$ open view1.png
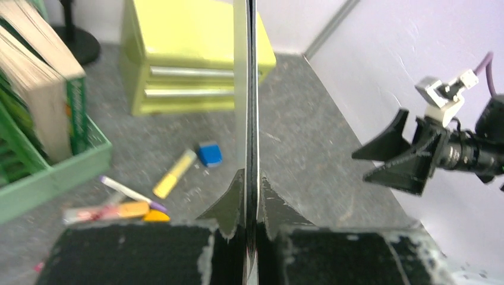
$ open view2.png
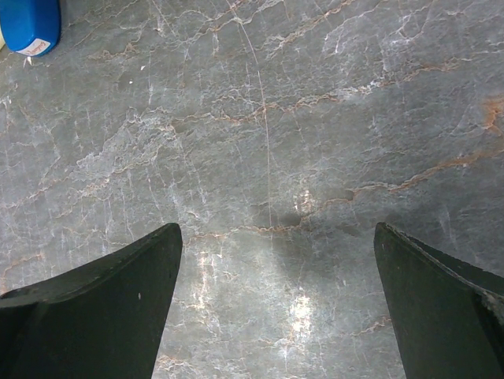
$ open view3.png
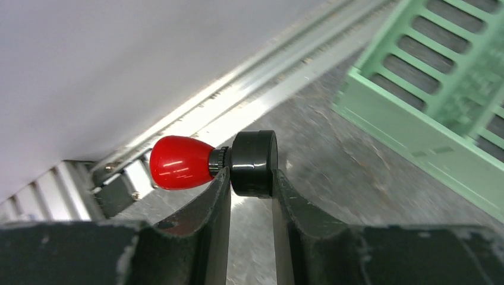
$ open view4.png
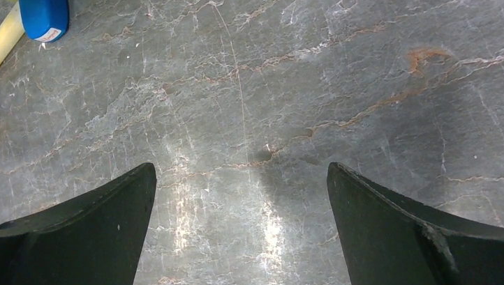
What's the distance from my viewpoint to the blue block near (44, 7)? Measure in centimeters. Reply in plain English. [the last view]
Maybe 26.0 centimeters.
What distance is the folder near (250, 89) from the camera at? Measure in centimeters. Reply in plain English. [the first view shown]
Roughly 10.5 centimeters from the viewpoint.
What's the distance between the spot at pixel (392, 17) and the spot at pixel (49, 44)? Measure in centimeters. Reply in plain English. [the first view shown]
Around 87.4 centimeters.
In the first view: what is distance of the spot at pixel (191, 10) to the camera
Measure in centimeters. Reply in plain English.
Maybe 47.4 centimeters.
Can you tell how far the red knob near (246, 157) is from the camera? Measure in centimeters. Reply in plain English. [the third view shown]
Approximately 14.3 centimeters.
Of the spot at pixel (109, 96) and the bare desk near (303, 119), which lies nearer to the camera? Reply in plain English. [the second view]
The nearer one is the bare desk near (303, 119).
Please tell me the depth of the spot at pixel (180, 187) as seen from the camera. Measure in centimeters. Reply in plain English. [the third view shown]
Roughly 16.0 centimeters from the viewpoint.
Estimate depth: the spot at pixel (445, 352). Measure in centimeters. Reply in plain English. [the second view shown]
I'd estimate 8.1 centimeters.
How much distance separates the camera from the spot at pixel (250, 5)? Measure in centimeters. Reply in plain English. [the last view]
I'd say 19.5 centimeters.
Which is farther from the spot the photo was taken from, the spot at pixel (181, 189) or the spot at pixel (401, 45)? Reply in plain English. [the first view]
The spot at pixel (401, 45) is the more distant one.
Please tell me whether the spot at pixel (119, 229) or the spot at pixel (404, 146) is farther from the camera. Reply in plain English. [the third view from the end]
The spot at pixel (119, 229) is the farther one.
